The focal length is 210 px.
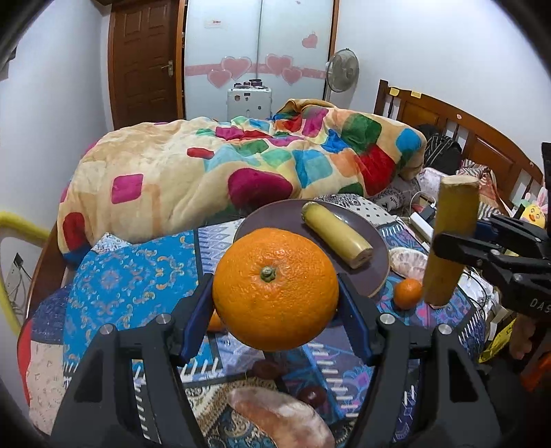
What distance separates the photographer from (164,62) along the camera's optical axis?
160.9 cm

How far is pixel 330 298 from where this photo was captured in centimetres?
9.1

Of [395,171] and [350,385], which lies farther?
[395,171]

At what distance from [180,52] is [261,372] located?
2.083 metres

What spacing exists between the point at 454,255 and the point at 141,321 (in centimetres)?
28.6

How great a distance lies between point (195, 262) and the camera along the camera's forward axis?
251mm

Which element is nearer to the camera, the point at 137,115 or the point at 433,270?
the point at 433,270

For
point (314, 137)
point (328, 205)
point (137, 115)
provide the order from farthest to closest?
point (137, 115), point (314, 137), point (328, 205)

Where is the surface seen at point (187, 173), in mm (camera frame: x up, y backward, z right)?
(119, -477, -216)

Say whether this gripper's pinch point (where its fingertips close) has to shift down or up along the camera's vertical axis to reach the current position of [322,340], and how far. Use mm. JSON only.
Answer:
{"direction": "down", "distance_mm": 79}

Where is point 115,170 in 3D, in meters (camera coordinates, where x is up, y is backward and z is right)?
(0.143, -0.444, -0.440)

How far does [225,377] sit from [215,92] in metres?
2.066

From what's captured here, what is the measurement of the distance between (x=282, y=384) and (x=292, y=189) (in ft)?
1.410

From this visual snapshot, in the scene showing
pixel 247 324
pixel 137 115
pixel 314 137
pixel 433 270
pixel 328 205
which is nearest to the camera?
pixel 247 324

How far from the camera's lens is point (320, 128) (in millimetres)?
811

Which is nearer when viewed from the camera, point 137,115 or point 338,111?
point 338,111

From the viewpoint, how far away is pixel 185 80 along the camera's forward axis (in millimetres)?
1460

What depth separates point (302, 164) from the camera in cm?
58.5

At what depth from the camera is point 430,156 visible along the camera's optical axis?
84.7 centimetres

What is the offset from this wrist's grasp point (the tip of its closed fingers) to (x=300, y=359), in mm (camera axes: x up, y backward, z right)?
(-89, -31, 22)

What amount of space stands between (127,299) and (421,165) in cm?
95.6

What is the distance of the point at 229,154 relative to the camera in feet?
1.654

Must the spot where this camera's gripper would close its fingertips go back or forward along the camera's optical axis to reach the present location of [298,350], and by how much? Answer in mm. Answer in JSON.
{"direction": "forward", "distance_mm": 39}

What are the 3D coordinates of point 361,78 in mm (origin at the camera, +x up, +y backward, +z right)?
(1305, -1483, 771)

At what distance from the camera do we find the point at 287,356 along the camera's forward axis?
164 mm

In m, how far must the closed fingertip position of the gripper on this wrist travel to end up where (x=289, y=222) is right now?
0.178

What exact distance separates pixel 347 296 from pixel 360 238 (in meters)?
0.161
